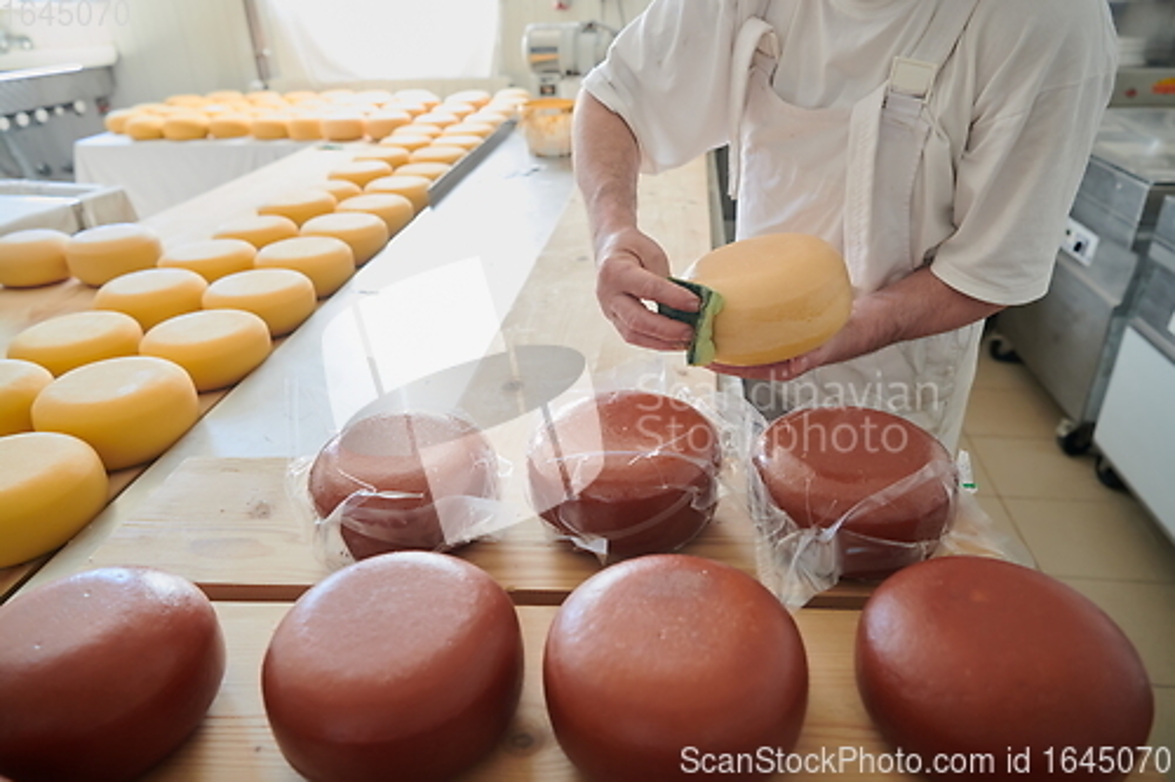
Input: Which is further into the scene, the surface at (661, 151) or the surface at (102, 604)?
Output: The surface at (661, 151)
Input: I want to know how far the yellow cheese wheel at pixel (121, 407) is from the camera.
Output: Around 1.21 m
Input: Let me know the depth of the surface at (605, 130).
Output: Around 1.27 m
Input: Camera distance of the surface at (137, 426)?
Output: Around 1.22 m
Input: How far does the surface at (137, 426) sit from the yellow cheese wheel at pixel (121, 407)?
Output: Around 0.03 m
